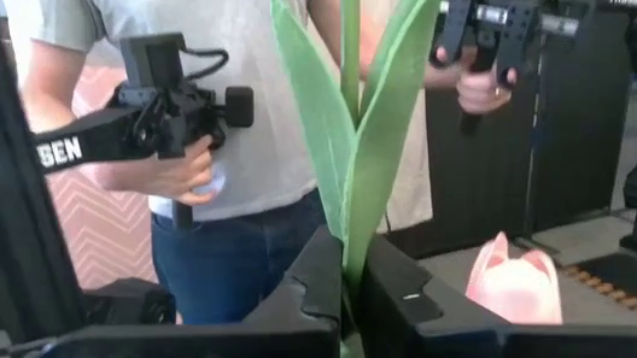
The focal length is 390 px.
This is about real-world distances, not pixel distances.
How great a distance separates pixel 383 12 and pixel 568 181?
1.738 m

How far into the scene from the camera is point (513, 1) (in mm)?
389

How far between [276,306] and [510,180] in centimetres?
264.1

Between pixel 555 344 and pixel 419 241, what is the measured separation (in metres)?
2.403

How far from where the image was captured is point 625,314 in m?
1.755

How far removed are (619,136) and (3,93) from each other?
3.310 m

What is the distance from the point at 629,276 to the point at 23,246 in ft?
8.497

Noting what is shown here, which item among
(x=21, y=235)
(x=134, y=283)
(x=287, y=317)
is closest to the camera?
(x=287, y=317)

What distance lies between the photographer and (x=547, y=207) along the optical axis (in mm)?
2571

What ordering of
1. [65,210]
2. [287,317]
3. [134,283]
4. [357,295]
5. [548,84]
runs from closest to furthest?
[287,317] < [357,295] < [134,283] < [65,210] < [548,84]

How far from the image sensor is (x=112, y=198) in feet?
5.512

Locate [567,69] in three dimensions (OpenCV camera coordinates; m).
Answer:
(1.501, -0.662, 2.361)

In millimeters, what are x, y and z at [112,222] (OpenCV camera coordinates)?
(-914, 193, 1705)

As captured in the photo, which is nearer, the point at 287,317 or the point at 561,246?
the point at 287,317

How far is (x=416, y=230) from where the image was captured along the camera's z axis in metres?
2.315

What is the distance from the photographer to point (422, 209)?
2294 mm

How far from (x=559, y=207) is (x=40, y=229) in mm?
2988

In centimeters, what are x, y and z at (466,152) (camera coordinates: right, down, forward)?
(85.1, -15.3, 226.5)

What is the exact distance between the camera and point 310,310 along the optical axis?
0.062 meters

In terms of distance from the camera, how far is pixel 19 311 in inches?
6.81

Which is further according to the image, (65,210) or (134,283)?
(65,210)

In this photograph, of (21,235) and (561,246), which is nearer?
(21,235)

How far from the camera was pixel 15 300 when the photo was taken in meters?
0.171
